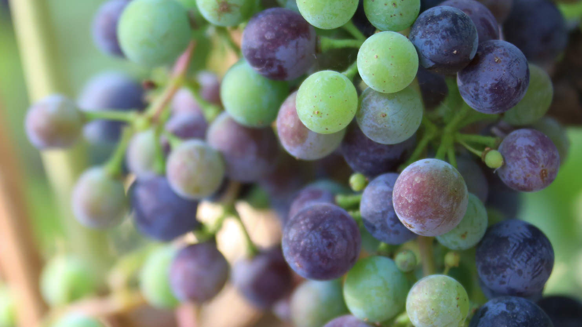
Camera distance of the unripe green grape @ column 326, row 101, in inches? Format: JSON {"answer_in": 4.8}
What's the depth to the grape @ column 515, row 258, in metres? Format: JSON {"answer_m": 0.131}
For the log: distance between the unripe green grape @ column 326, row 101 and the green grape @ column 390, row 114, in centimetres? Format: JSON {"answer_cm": 1.1}
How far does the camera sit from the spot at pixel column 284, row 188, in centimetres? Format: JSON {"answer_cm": 17.3}
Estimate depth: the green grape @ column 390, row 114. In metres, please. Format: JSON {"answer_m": 0.126}
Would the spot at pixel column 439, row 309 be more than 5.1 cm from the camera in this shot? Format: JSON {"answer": true}
